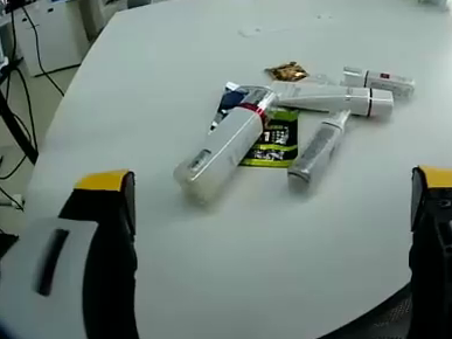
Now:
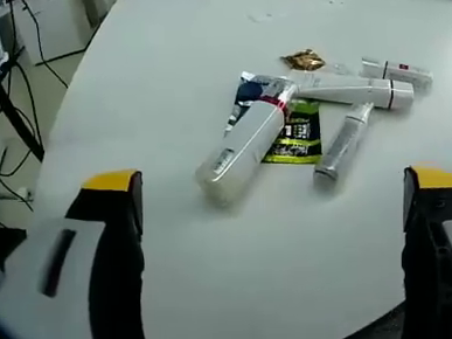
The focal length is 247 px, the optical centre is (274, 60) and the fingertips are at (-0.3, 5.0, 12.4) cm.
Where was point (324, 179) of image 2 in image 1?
[297, 181]
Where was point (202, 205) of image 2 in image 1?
[182, 203]
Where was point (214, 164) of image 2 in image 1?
[191, 163]
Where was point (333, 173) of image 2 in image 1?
[306, 176]
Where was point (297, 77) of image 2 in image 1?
[278, 87]
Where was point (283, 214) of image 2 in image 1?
[258, 214]
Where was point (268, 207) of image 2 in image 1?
[243, 207]
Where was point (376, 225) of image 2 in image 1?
[352, 226]
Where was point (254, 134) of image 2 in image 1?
[231, 137]
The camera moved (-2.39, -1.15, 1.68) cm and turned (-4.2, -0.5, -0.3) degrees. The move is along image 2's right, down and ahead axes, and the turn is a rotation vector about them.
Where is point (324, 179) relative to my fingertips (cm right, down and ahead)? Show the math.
Match in image 1: (297, 181)
Lens distortion: too large to triangulate
Depth by eye ≈ 22.4 cm
Right of the camera ≈ 5.0 cm
Down from the camera ≈ 12.0 cm
Offset = (right, down, depth) − fingertips = (5.0, 12.0, 22.4) − (-0.3, 5.0, 12.4) = (5.3, 7.0, 10.0) cm
If I closed now, would that point be between the fingertips? no
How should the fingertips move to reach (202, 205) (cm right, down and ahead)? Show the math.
Match in image 1: (182, 203)
Lens distortion: too large to triangulate
Depth by eye ≈ 21.4 cm
Right of the camera ≈ -7.4 cm
Down from the camera ≈ 14.8 cm
Offset = (right, down, depth) − fingertips = (-7.4, 14.8, 21.4) − (-0.3, 5.0, 12.4) = (-7.1, 9.8, 9.0) cm
If I closed now, would that point be between the fingertips? no
